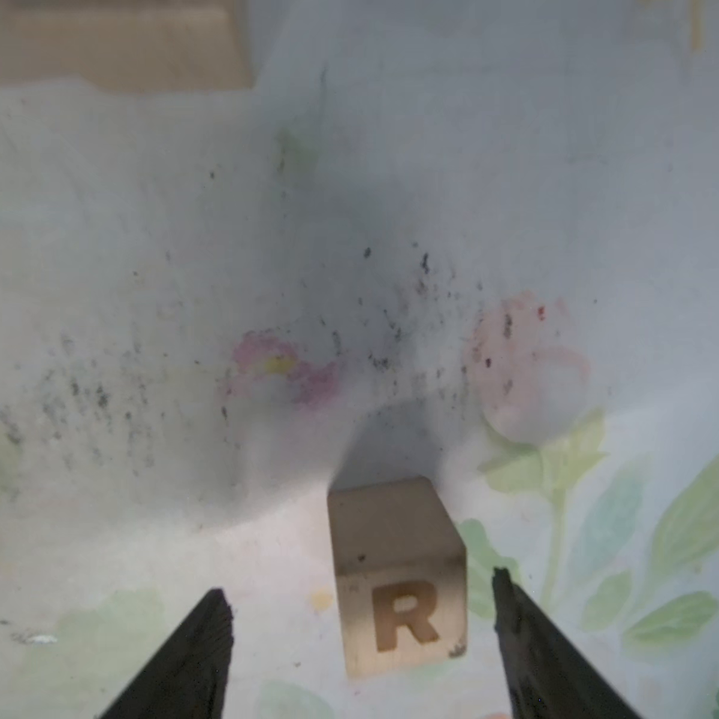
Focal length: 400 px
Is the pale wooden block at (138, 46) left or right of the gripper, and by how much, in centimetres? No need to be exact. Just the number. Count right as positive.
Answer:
-4
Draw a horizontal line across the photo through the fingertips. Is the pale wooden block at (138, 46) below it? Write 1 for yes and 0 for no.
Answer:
0
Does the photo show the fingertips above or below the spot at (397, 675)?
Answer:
above
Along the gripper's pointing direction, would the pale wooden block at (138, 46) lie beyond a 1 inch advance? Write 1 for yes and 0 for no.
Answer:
0
